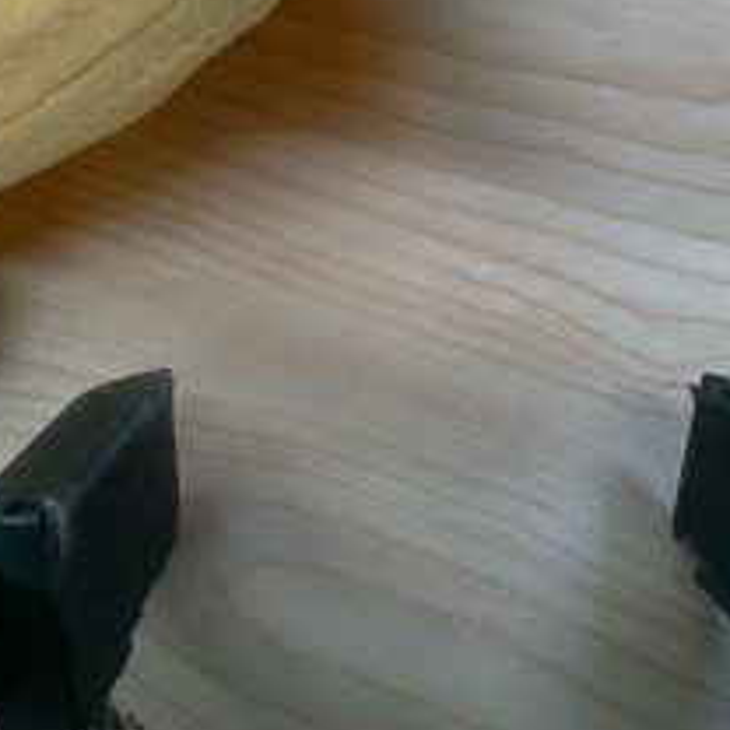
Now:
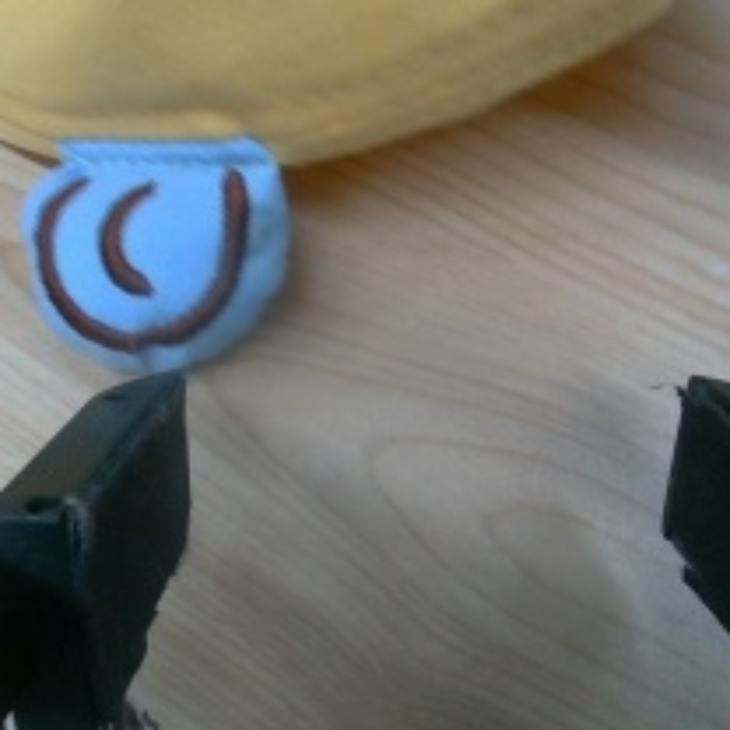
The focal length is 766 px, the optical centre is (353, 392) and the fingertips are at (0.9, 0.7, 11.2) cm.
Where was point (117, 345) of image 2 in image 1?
out of view
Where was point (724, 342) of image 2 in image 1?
[489, 346]
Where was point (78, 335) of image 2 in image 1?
out of view
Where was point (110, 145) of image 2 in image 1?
out of view
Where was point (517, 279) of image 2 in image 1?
[259, 308]
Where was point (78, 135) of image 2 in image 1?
out of view
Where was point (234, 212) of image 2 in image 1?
out of view
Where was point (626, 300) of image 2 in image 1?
[379, 315]
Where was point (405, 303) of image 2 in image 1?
[132, 350]
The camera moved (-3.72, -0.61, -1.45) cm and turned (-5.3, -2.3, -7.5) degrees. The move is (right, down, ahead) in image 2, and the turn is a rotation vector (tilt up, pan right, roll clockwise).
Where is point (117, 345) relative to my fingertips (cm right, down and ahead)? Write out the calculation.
In image 1: out of view, so can't triangulate
Estimated depth: about 11.8 cm
Right of the camera = (x - centre x) * depth / focal length = (117 - 353) * 11.8 / 766 = -3.6 cm
Down from the camera = (y - centre y) * depth / focal length = (345 - 392) * 11.8 / 766 = -0.7 cm
Offset = (right, down, depth) - fingertips = (-3.6, -0.7, 11.8) - (0.9, 0.7, 11.2) = (-4.5, -1.4, 0.6) cm
Between the fingers? maybe
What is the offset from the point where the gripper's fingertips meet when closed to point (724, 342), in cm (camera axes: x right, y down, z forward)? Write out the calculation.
In image 1: (489, 346)
Lens distortion: small
Without the rotation = (489, 346) rotated by (5.3, 2.3, 7.5) degrees = (532, 294)
Shift in x = 532 - 724 = -192 px
Pixels from centre = 532 - 353 = 179 px
Depth = (focal length * move right - pixels from centre * move ahead) / shift = (766 * (-3.72) - 179 * (-1.45)) / (-192) = (-2849.52 - (-259.55)) / (-192) = -2589.97 / (-192) = 13.5 cm
Right of the camera = (x - centre x) * depth / focal length = (724 - 353) * 13.5 / 766 = 6.5 cm
Down from the camera = (y - centre y) * depth / focal length = (342 - 392) * 13.5 / 766 = -0.9 cm
Offset = (right, down, depth) - fingertips = (6.5, -0.9, 13.5) - (0.9, 0.7, 11.2) = (5.6, -1.6, 2.3) cm
Between the fingers? no
